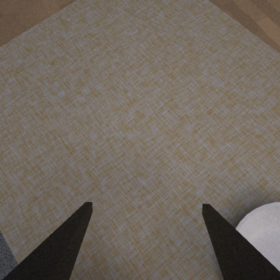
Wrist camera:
(1) Report the depth value at the spot at 262,7. No need to be exact. Reply in plain English.
Solution: Looks like 35 cm.
(2) The spot at 48,72 and the spot at 268,138: which one is nearer to the camera? Reply in plain English.
Solution: Closer: the spot at 268,138
(3) Which would the camera see as farther away: the spot at 233,36 or the spot at 219,144? Reply in plain English.
Solution: I'd go with the spot at 233,36.
(4) For this image, determine the depth of the spot at 232,14. No need to be exact. Reply in plain English.
Solution: Estimated at 35 cm.
(5) Please estimate how far the spot at 233,36 lies from the spot at 48,72. No need to be exact. Reply in plain English.
Solution: My estimate is 24 cm.
(6) What distance is the spot at 115,37 from the camera at? No need to be exact. Reply in plain English.
Solution: Maybe 34 cm.
(7) I'm wondering how far the spot at 115,37 is from the spot at 268,138. No need to be exact. Reply in plain English.
Solution: They're about 23 cm apart.
